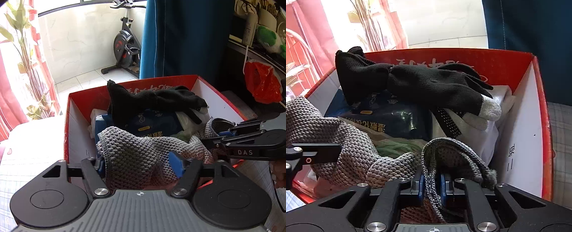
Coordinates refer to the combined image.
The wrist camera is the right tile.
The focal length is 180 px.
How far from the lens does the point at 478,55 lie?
222mm

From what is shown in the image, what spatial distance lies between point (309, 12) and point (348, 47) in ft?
0.74

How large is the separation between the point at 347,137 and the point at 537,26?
0.32 m

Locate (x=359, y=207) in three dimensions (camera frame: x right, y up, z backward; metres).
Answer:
(-0.030, -0.038, -0.068)

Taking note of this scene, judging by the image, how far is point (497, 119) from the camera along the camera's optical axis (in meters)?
0.17

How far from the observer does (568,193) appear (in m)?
0.18

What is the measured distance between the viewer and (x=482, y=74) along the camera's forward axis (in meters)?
0.24

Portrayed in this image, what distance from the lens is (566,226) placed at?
0.145 feet

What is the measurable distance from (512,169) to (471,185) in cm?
8.4

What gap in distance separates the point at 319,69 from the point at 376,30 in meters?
0.32

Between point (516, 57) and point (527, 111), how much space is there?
75mm

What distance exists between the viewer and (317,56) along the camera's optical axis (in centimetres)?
54.3

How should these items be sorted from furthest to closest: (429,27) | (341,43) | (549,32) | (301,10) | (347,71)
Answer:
(429,27) → (341,43) → (301,10) → (549,32) → (347,71)

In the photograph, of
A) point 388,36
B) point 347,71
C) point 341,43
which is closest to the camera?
point 347,71

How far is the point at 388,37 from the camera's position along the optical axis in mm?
826

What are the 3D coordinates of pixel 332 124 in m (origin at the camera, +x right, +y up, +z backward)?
(-0.099, -0.007, -0.173)

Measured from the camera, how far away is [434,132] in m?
0.19

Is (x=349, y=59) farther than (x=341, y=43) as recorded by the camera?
No

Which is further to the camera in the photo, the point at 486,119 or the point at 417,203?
the point at 486,119

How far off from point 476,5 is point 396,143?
1835 millimetres

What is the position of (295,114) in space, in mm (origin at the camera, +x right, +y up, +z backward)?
(-139, 4, -161)

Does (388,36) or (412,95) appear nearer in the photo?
(412,95)

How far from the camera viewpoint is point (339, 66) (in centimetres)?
20.6
